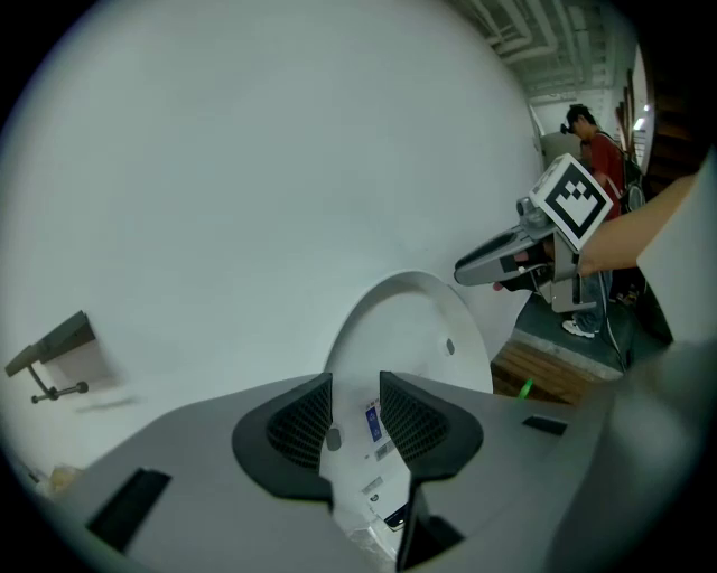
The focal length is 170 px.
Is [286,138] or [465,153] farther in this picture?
[465,153]

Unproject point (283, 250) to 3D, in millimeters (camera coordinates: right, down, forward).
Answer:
(-102, -53, 222)

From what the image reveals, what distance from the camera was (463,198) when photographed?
0.374 m

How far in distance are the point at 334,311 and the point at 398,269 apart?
0.484 feet

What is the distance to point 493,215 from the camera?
47.1cm

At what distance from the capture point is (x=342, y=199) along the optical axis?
24.3 centimetres

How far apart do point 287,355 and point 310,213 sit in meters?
0.226

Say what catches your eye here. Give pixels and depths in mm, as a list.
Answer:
- toilet lid (408, 323): 266 mm

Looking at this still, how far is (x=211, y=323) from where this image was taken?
0.193m

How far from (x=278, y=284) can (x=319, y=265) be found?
0.067m

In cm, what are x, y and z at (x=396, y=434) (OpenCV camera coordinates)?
(2.4, 9.2, 8.4)

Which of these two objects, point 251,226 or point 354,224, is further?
point 354,224

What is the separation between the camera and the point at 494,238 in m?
0.204

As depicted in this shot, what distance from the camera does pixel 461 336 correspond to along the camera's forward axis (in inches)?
12.38

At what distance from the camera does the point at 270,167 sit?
0.611 feet

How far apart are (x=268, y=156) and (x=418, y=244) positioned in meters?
0.305

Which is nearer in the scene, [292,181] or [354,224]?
[292,181]

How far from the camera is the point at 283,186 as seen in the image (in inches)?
7.93
